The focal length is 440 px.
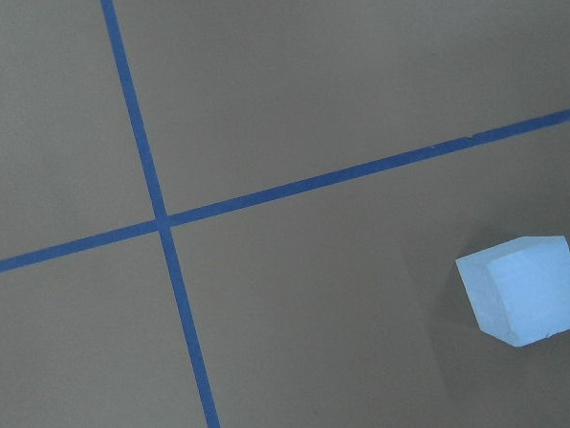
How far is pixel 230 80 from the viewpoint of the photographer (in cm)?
38.1

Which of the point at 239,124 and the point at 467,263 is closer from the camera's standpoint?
the point at 467,263

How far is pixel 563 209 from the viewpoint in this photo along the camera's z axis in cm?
37.1

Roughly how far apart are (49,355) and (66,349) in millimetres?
16

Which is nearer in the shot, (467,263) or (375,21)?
(467,263)

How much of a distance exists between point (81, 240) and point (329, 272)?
212 mm

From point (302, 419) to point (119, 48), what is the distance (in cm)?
35.1

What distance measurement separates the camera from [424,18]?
38.0 centimetres

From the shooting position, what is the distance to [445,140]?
37.5 centimetres

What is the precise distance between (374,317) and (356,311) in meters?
0.016

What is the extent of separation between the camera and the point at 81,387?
1.218 feet

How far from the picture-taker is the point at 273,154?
1.238ft

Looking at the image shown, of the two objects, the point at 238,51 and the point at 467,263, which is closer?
the point at 467,263

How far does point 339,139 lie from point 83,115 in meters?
0.221

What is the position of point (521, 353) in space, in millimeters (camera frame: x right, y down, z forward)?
(196, 116, 366)

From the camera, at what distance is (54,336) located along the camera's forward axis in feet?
1.227

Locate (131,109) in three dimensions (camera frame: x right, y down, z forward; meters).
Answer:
(-0.132, -0.089, 0.381)

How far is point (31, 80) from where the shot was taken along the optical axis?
0.385m

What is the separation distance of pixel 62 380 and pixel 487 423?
1.166 feet

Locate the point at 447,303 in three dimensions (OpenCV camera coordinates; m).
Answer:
(0.135, 0.074, 0.369)

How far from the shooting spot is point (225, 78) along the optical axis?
381 millimetres
